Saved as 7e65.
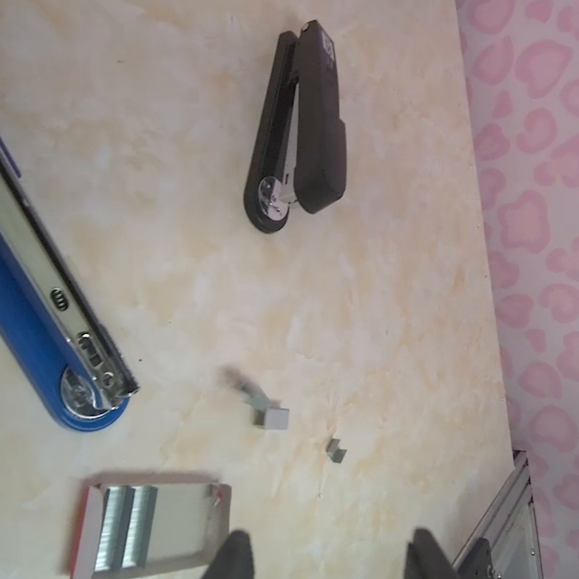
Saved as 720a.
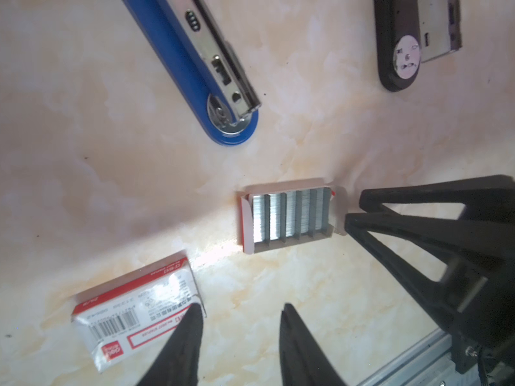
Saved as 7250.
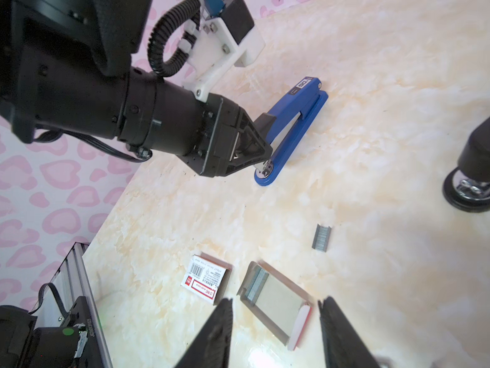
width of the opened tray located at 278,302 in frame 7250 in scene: 0.050 metres.
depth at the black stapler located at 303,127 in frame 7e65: 0.294 metres.
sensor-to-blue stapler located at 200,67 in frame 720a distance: 0.109 metres.
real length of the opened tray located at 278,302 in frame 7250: 0.082 metres.
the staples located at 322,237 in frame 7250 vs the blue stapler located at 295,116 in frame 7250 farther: The blue stapler.
